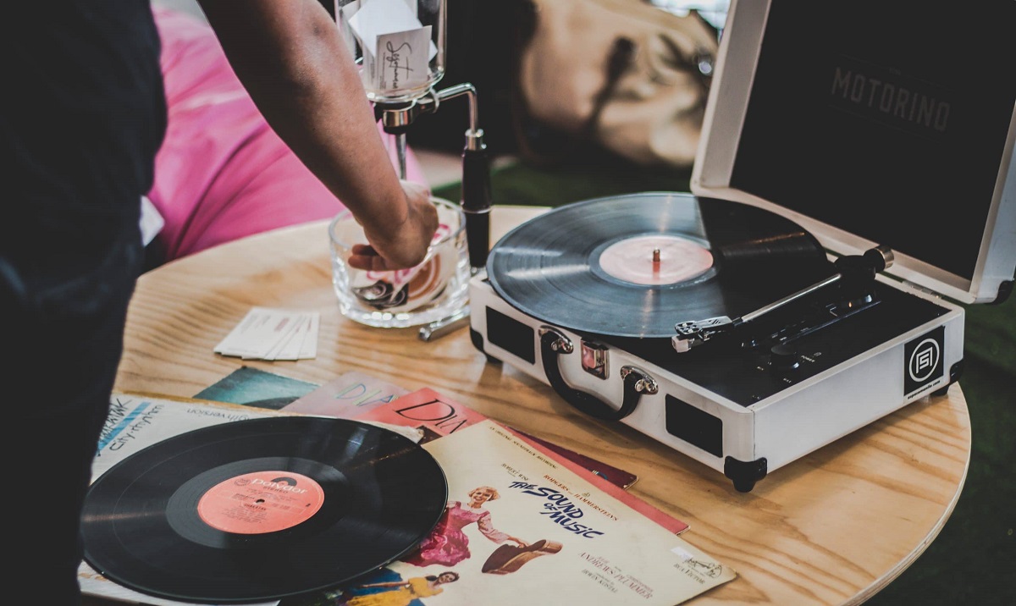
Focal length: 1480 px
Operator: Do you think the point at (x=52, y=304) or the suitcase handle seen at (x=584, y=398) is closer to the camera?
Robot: The point at (x=52, y=304), I think.
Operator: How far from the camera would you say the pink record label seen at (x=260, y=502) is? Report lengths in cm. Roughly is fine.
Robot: About 114 centimeters.
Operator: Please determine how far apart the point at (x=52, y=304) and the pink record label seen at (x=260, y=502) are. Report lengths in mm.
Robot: It comes to 330 millimeters.
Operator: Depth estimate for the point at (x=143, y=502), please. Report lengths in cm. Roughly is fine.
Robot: Roughly 114 centimeters from the viewpoint.
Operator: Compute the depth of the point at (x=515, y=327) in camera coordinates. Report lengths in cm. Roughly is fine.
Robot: Its depth is about 135 centimeters.
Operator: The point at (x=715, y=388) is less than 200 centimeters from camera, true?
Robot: yes
